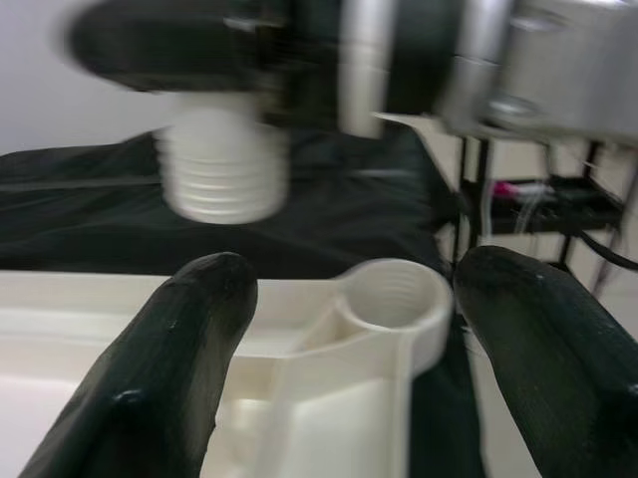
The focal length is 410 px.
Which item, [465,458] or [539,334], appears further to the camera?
[465,458]

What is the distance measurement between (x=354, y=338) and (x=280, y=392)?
0.047 meters

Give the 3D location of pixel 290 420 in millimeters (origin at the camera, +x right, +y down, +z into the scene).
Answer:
(-14, 86, 187)

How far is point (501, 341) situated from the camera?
0.078 m

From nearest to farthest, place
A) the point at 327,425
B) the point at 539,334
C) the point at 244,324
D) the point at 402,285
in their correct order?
the point at 539,334
the point at 244,324
the point at 327,425
the point at 402,285

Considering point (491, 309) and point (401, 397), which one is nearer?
point (491, 309)

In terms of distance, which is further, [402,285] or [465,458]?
[402,285]

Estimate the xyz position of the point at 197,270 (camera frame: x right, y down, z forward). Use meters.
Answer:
(-0.025, 0.007, 0.083)

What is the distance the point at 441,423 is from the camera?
201 mm

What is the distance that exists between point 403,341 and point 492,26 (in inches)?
5.92

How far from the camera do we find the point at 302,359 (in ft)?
0.675

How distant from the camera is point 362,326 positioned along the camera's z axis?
21.6 centimetres

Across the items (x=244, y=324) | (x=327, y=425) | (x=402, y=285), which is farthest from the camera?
(x=402, y=285)

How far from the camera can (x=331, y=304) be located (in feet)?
0.776

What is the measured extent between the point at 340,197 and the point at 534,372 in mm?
348

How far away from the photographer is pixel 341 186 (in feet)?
1.400

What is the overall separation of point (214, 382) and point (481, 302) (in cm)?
5.7

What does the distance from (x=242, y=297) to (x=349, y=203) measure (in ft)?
1.041

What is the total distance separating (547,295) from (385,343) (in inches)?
5.70

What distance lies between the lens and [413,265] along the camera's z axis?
10.17 inches

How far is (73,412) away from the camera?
0.184 ft

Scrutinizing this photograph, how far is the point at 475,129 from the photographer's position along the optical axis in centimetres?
11.9

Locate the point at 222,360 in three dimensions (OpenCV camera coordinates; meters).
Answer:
(-0.019, 0.024, 0.076)
